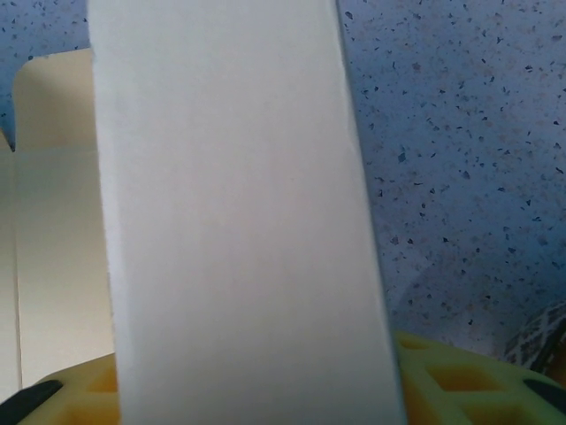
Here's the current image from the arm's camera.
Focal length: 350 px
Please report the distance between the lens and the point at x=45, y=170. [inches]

~6.5 in

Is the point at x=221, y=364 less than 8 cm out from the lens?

yes

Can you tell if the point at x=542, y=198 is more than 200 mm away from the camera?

no

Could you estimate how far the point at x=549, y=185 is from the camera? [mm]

~145 mm

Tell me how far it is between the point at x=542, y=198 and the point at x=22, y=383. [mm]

~244 mm

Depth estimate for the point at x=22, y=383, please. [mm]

~157 mm

